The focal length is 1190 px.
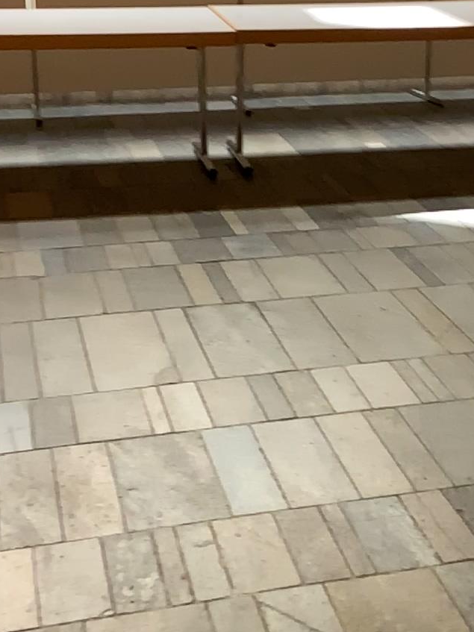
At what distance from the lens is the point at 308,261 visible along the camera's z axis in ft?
14.9

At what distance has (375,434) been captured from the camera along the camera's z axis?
128 inches

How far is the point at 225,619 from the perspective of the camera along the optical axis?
8.29ft

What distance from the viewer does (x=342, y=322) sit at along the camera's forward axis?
3.98 metres

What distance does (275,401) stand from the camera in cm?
346

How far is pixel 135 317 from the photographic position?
13.2 feet

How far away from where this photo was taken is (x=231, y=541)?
2.80 meters

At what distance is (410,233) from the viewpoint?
486 cm
